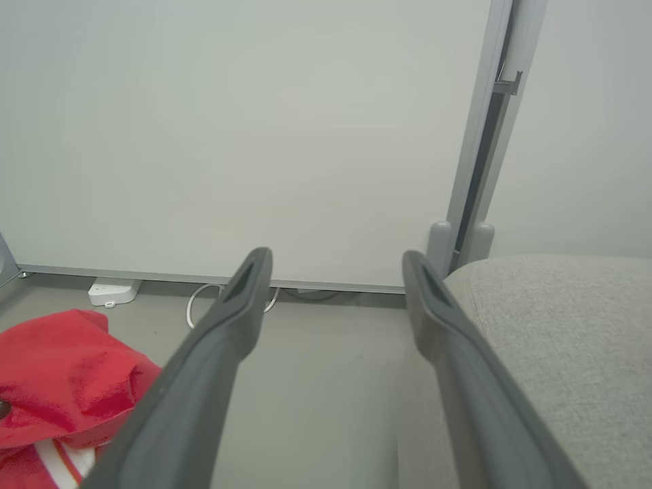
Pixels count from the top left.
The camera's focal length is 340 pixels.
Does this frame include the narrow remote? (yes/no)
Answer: no
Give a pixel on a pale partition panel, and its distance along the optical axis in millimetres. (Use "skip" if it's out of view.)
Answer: 214,136, 573 millimeters
